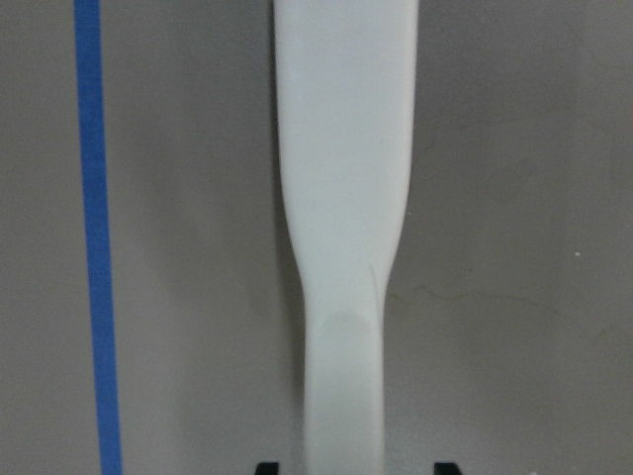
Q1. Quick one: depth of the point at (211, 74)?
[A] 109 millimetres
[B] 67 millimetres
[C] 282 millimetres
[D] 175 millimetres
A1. D

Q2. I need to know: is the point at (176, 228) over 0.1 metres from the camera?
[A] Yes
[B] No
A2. A

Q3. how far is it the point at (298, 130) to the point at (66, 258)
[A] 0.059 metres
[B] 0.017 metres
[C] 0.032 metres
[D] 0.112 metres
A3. D

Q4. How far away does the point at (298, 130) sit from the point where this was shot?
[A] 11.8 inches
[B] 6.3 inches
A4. B

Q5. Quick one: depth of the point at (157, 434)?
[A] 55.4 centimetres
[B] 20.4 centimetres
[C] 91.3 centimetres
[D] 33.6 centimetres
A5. B

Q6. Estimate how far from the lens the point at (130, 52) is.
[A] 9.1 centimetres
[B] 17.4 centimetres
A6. B

